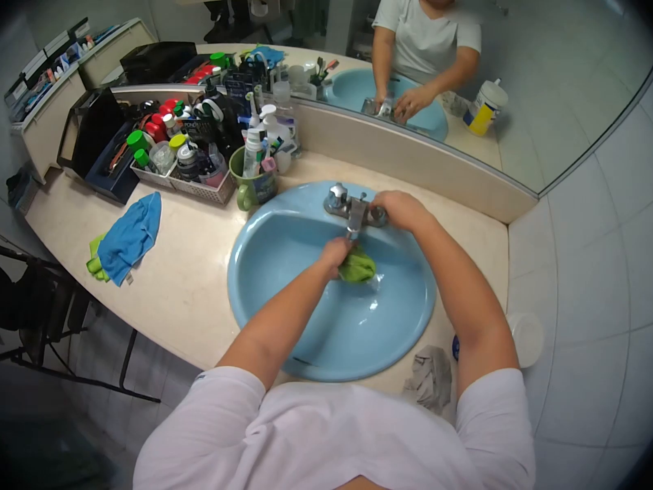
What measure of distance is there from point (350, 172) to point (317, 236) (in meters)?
0.19

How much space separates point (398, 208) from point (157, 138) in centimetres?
64.5

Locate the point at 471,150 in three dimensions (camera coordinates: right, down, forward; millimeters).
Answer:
(511, -324, 726)

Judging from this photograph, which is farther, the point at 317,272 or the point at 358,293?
the point at 358,293

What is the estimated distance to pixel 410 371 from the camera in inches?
18.69

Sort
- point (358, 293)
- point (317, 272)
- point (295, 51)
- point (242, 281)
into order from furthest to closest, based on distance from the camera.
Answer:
point (295, 51), point (358, 293), point (242, 281), point (317, 272)

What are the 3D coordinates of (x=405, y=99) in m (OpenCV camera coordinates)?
(0.226, -0.414, 0.603)

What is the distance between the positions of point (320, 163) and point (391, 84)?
1.911 ft

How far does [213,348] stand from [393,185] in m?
0.59

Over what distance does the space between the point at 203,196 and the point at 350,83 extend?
68.0 centimetres

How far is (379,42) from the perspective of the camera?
26.64 inches

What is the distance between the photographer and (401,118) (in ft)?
2.12

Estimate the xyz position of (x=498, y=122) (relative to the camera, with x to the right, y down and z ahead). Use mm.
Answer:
(708, -493, 755)

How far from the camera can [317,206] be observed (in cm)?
57.1

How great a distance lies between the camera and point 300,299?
1.297ft

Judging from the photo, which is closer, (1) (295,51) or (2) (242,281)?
(2) (242,281)

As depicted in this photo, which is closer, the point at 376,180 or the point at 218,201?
the point at 218,201

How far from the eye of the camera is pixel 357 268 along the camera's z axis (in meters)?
0.55

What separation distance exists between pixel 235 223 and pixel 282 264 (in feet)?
0.49

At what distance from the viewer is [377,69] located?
0.72 metres

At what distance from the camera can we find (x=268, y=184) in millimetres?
538

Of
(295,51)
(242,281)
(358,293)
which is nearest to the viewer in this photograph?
(242,281)

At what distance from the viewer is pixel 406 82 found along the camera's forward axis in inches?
33.07
